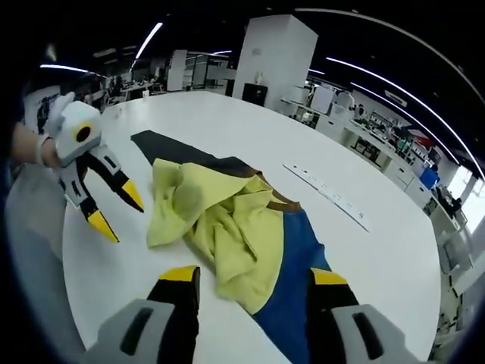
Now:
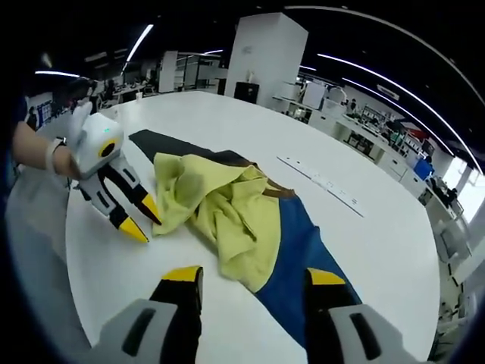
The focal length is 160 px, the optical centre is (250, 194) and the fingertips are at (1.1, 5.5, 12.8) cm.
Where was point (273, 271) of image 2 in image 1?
[273, 291]
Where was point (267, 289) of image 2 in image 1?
[266, 310]
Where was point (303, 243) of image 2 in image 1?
[306, 262]
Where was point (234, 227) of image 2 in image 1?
[234, 243]
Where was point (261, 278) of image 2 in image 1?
[260, 299]
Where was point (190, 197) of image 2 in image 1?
[189, 210]
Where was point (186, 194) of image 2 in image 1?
[184, 206]
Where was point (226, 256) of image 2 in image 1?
[224, 277]
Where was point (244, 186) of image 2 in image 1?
[247, 199]
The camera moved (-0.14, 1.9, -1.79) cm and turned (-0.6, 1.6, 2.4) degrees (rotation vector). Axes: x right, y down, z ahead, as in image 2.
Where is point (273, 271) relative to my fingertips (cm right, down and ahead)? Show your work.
In image 1: (273, 291)
Lens distortion: too large to triangulate
Depth ≈ 19.4 cm
Right of the camera ≈ 2.9 cm
Down from the camera ≈ 10.2 cm
Offset = (right, down, depth) - fingertips = (2.9, 10.2, 19.4) - (1.1, 5.5, 12.8) = (1.8, 4.7, 6.6) cm
Between the fingers? no
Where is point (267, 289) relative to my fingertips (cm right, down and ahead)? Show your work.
In image 1: (266, 310)
Lens distortion: too large to triangulate
Depth ≈ 17.3 cm
Right of the camera ≈ 2.1 cm
Down from the camera ≈ 11.8 cm
Offset = (right, down, depth) - fingertips = (2.1, 11.8, 17.3) - (1.1, 5.5, 12.8) = (1.0, 6.3, 4.5) cm
Between the fingers? no
